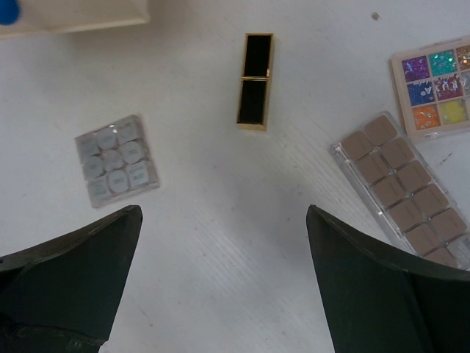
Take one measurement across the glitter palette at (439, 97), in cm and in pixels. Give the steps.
Actual size ≈ 6.9 cm
Edges: (429, 46), (447, 132)
Size in pixels = √((447 - 429)² + (132 - 46)²) = 88 px
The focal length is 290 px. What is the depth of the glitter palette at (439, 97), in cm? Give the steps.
Depth = focal length · actual size / size in pixels = 290 · 6.9 / 88 = 22.7 cm
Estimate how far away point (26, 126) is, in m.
0.295
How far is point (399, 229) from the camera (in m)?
0.216
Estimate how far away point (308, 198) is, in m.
0.238
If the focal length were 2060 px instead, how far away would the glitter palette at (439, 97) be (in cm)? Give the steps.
Depth = focal length · actual size / size in pixels = 2060 · 6.9 / 88 = 161.5 cm
